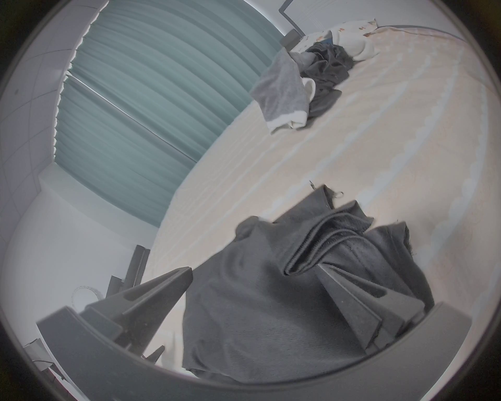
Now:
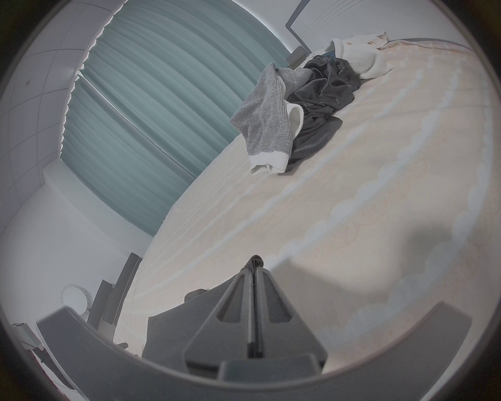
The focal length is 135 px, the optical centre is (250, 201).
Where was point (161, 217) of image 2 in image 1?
[164, 206]
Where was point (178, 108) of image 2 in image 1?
[175, 94]
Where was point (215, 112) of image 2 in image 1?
[213, 96]
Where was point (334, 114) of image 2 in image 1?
[334, 87]
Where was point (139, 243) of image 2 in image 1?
[143, 235]
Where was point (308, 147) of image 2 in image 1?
[320, 108]
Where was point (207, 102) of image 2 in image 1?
[204, 87]
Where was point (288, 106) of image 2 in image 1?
[303, 79]
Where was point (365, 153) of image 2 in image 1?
[359, 108]
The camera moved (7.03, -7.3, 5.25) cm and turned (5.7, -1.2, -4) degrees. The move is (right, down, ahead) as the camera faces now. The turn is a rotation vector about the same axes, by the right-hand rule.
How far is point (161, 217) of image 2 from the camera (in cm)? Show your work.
Match in image 1: (164, 206)
Lens distortion: too large to triangulate
Depth ≈ 196.6 cm
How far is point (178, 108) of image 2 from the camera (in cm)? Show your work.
Match in image 1: (175, 94)
Lens distortion: too large to triangulate
Depth ≈ 113.4 cm
